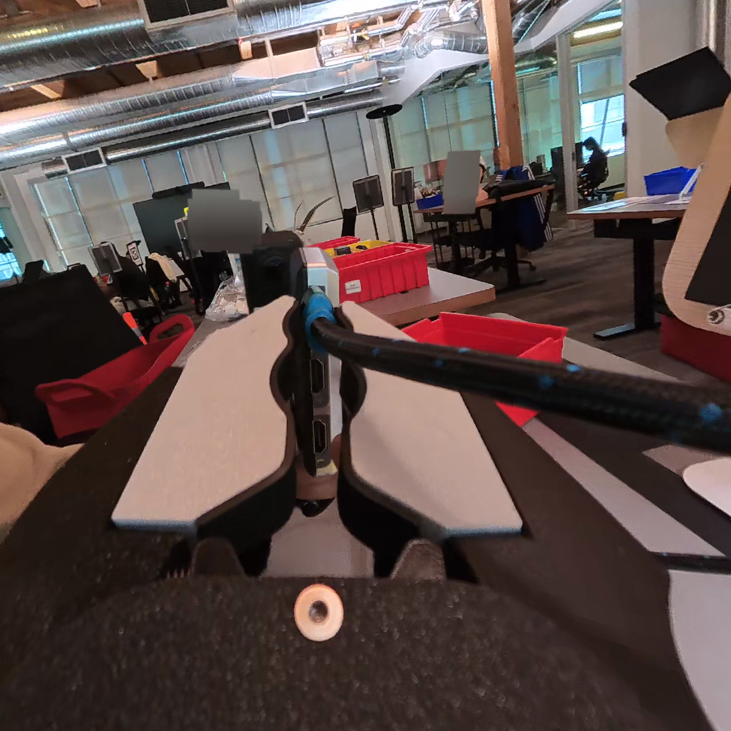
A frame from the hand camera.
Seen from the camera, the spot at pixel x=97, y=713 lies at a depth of 4.2 centimeters.
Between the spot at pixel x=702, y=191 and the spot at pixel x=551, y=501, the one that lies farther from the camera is the spot at pixel x=702, y=191.
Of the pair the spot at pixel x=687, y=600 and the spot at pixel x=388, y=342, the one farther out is the spot at pixel x=687, y=600.
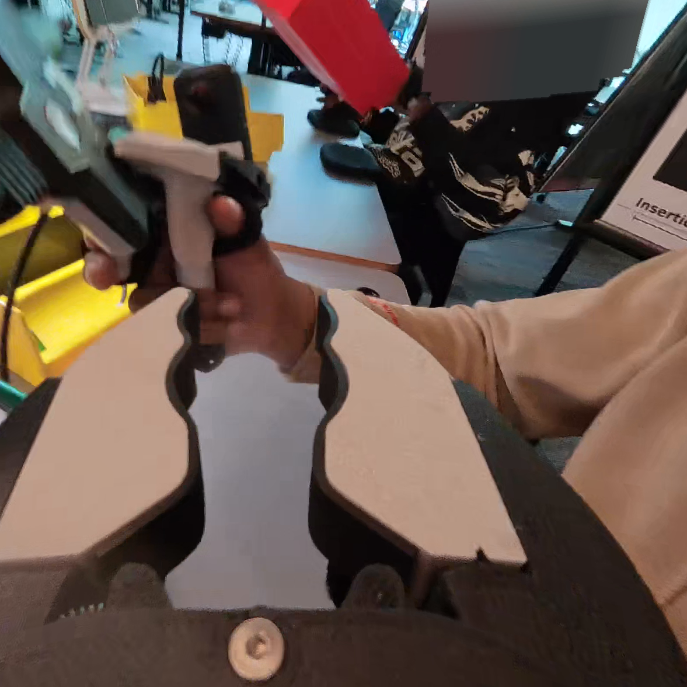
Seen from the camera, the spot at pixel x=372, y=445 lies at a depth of 8.2 centimeters.
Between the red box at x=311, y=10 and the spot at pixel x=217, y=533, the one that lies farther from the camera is the red box at x=311, y=10.
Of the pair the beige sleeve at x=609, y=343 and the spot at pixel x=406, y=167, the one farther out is the spot at pixel x=406, y=167.
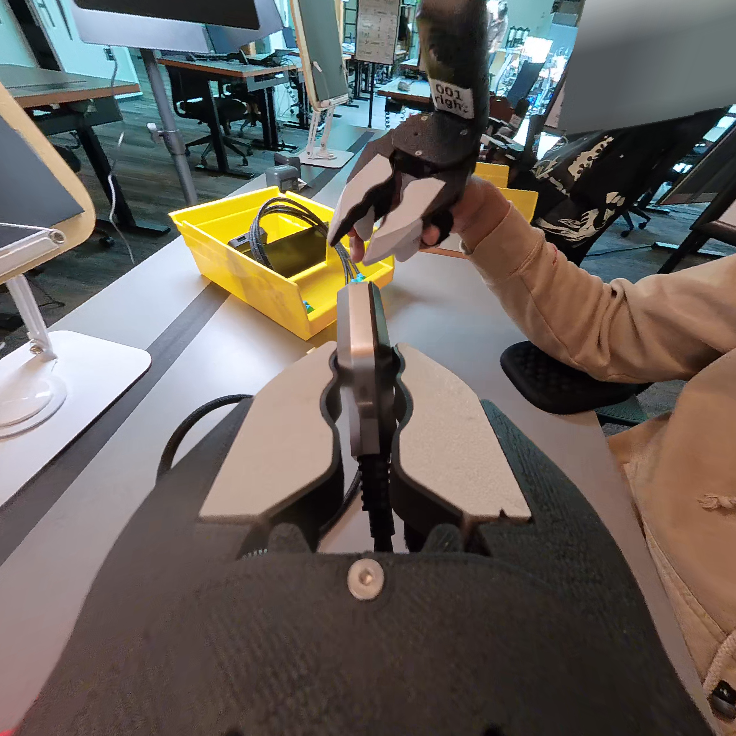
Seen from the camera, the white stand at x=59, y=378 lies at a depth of 36.4 centimeters.
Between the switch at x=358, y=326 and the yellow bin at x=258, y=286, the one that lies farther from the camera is the yellow bin.
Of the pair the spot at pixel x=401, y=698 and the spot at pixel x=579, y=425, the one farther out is the spot at pixel x=579, y=425.
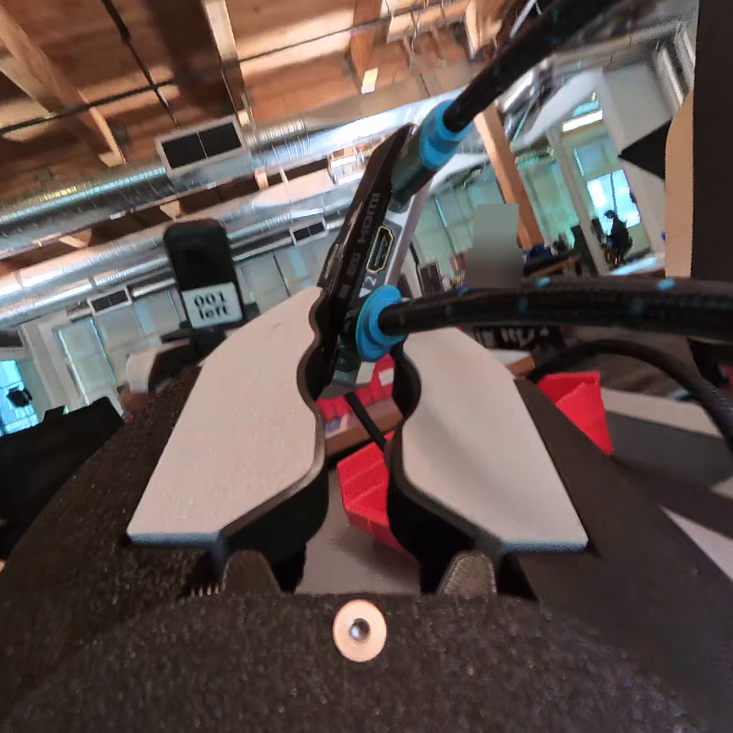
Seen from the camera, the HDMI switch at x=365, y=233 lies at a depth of 12.3 centimeters.
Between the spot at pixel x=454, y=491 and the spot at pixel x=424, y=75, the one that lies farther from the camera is the spot at pixel x=424, y=75.
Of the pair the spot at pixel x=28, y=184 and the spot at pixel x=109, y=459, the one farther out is the spot at pixel x=28, y=184.
